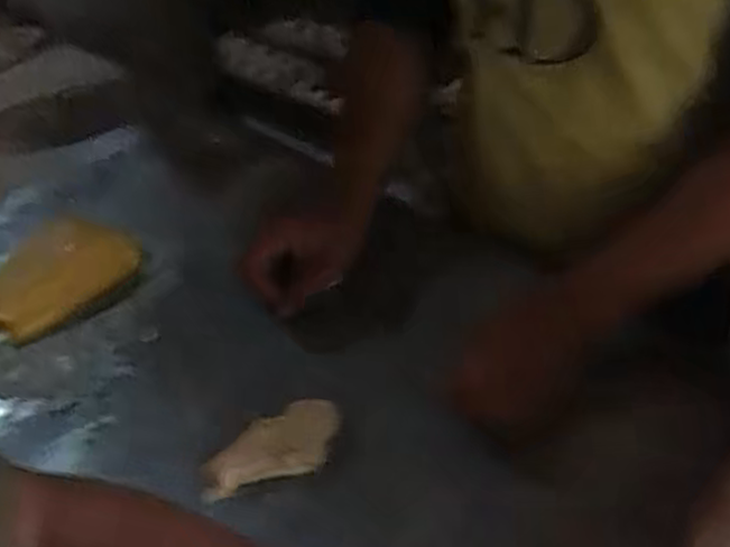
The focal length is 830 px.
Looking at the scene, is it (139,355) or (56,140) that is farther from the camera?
(56,140)

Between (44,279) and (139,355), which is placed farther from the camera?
(44,279)

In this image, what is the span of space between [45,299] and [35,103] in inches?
21.15

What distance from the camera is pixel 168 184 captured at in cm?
98.5

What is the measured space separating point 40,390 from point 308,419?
269 mm

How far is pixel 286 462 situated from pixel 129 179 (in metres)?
0.546

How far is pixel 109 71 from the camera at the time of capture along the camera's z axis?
1.421 m

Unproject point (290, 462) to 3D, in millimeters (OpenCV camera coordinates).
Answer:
(-57, 145, 638)

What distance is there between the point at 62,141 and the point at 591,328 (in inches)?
32.51

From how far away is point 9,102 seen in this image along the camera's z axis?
129.7 centimetres

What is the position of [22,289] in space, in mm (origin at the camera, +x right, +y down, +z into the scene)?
(-350, 17, 865)

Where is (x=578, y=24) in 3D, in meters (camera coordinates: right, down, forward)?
(0.186, -0.217, 0.710)

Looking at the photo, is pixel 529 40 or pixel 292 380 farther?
pixel 529 40

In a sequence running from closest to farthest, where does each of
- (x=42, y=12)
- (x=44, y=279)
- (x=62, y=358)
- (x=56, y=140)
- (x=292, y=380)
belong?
(x=292, y=380) → (x=62, y=358) → (x=44, y=279) → (x=56, y=140) → (x=42, y=12)

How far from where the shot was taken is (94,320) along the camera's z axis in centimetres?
78.8

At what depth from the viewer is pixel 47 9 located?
58.18 inches

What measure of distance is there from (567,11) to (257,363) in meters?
0.399

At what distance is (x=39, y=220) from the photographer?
0.951 meters

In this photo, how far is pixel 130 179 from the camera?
1053mm

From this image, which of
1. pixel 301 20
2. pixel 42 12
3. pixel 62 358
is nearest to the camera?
pixel 62 358

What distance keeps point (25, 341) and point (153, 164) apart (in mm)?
324

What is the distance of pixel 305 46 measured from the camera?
101.86 inches

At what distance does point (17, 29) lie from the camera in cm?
151.9
